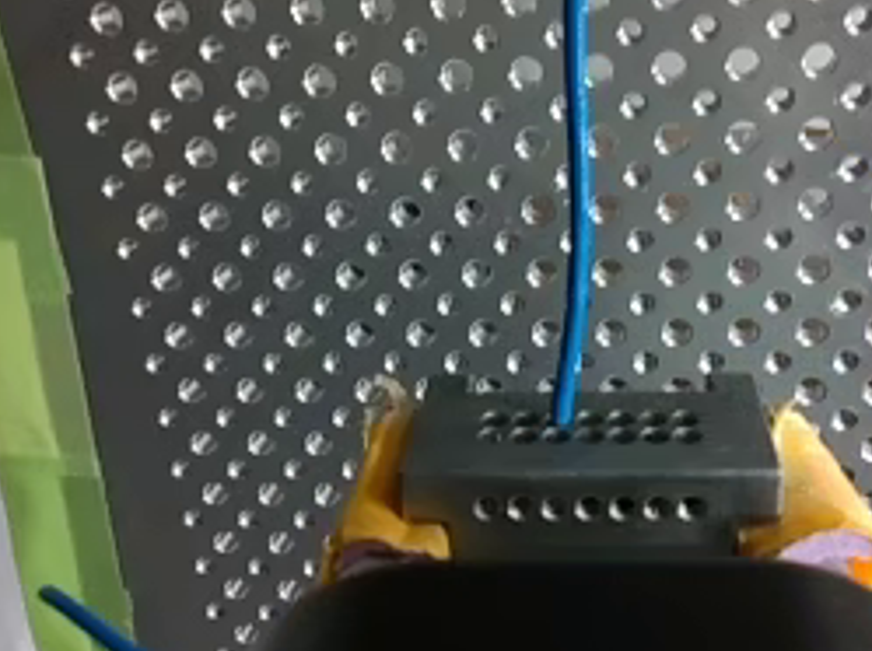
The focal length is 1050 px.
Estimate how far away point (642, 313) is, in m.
0.32
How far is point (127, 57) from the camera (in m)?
0.31
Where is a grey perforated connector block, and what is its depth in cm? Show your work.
Position in the image: (642, 484)
Edge pixels: (404, 470), (775, 466)
Apparent size = sqrt((775 - 404)^2 + (470 - 466)^2) = 371 px
True size: about 4.0 cm
Depth = focal length * true size / apparent size = 1050 * 4.0 / 371 = 11.3 cm
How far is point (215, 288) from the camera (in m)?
0.33
